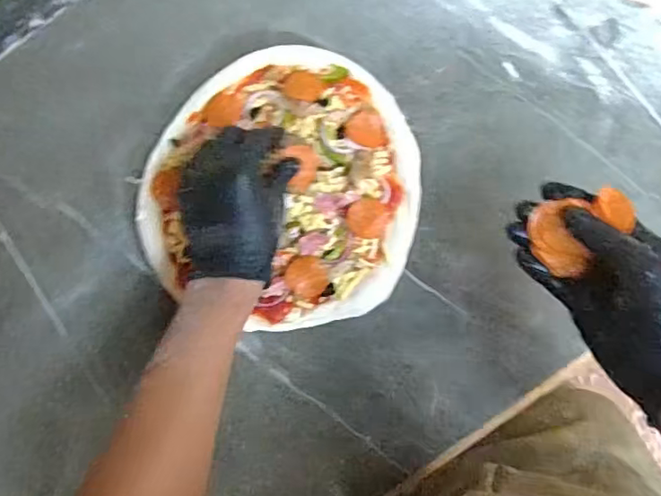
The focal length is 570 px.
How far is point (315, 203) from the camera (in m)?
0.558
